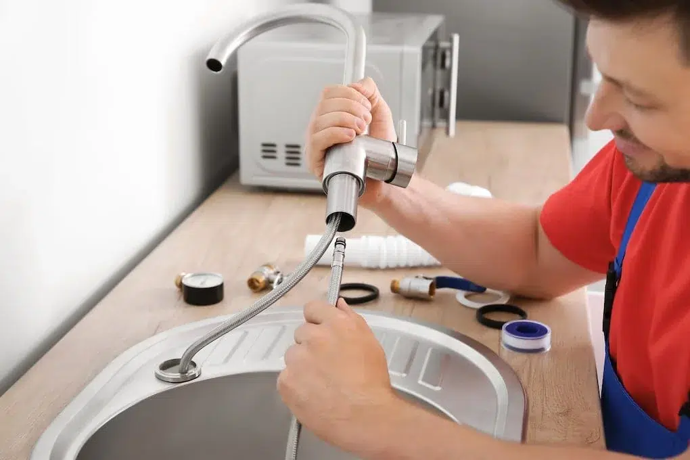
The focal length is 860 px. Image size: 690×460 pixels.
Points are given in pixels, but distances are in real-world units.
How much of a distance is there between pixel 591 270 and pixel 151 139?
705 mm

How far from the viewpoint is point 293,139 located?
1.60m

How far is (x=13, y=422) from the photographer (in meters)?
0.86

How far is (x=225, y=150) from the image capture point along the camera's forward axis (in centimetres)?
179

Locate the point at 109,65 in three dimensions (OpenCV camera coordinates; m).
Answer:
(-0.33, -0.23, 1.20)

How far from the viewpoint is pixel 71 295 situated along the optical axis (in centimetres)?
114

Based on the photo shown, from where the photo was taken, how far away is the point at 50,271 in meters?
1.08

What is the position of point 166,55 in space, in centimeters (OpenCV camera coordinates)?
(-29, -29, 140)

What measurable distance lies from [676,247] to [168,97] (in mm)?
863

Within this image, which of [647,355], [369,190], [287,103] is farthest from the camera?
[287,103]

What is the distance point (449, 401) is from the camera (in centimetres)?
94

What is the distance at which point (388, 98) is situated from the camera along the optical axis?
154 cm

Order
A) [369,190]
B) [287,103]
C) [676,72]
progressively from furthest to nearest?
[287,103] > [369,190] > [676,72]

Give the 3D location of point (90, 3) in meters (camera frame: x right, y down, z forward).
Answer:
(-0.34, -0.30, 1.14)

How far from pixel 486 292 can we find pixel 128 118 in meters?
0.58

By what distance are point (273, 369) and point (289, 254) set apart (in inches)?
12.9

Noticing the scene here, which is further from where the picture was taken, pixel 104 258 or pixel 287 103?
pixel 287 103

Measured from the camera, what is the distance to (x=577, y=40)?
2283 mm

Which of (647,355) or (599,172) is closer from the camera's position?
(647,355)

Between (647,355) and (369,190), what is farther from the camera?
(369,190)

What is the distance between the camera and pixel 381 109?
1133 millimetres

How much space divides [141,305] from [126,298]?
0.03 meters

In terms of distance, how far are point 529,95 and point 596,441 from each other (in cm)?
157
